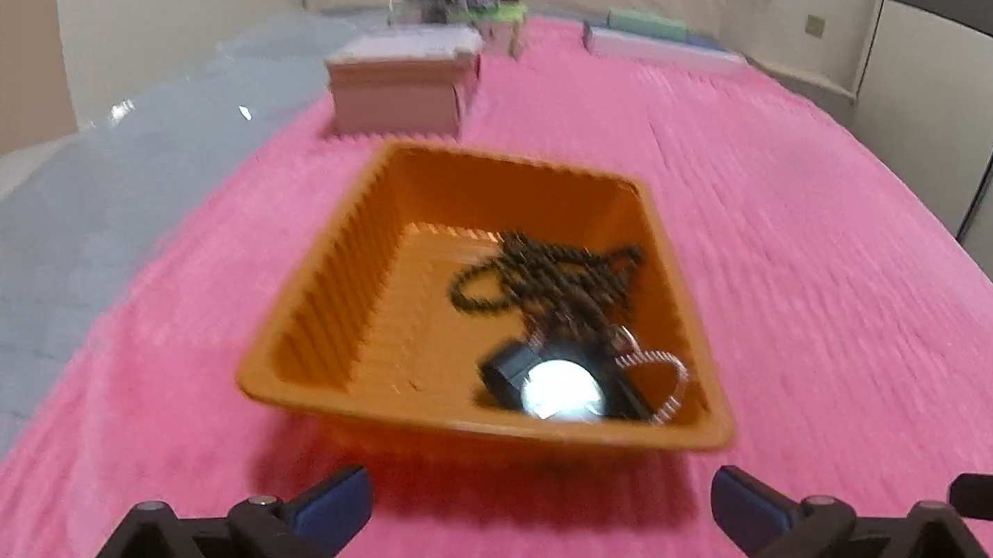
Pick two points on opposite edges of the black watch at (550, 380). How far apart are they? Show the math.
Actual size ≈ 7.8 cm
Endpoints: (482, 378), (631, 383)
Size in the image = √((631 - 482)² + (383 - 378)²) = 149 px
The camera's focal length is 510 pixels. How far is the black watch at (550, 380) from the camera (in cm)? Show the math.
Depth = focal length × actual size / size in the image = 510 × 7.8 / 149 = 26.7 cm
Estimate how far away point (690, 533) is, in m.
0.242
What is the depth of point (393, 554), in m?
0.216
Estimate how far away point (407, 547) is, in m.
0.220
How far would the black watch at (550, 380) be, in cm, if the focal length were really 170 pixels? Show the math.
Depth = focal length × actual size / size in the image = 170 × 7.8 / 149 = 8.9 cm
